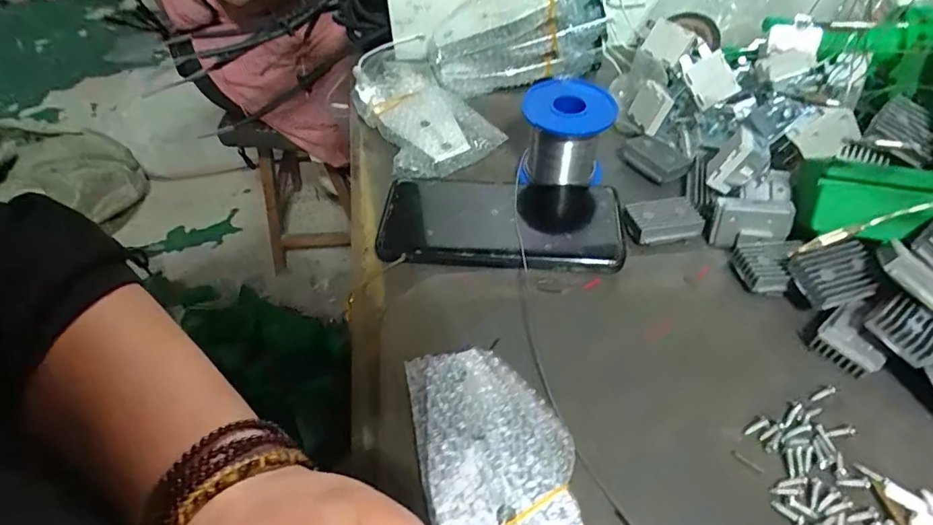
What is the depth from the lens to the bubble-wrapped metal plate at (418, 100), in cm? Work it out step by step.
Edges: (365, 53), (463, 169)
True span parallel to the image plane: about 12.5 cm
Apparent span = sqrt((463 - 365)^2 + (169 - 53)^2) = 152 px
Focal length: about 510 px
Depth = focal length * true span / apparent span = 510 * 12.5 / 152 = 41.9 cm
